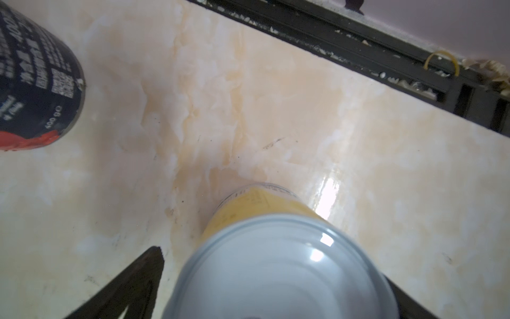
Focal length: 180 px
Lining the jaws up with the tall dark tomato can requires a translation of 0.103 metres to the left and 0.080 metres up.
Measured from the camera, the tall dark tomato can is 0.090 metres away.
